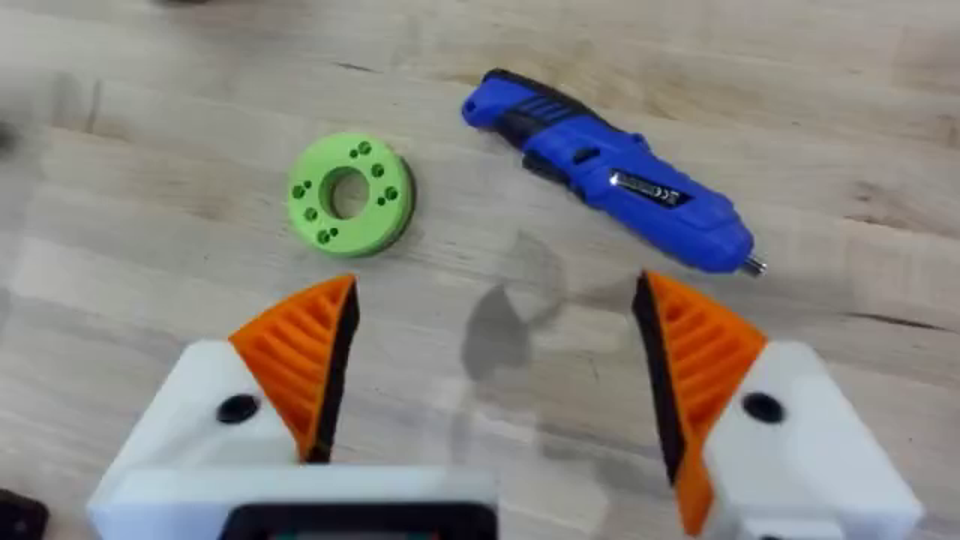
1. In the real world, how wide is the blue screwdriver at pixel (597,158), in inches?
2.2 in
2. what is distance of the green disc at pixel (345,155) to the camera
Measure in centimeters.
38.9 cm
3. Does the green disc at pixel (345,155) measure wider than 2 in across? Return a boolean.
true
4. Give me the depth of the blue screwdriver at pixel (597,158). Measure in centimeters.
34.2 cm
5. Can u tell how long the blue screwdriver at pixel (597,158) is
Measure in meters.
0.219 m
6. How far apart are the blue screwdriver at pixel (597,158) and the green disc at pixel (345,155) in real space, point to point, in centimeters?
17.6 cm
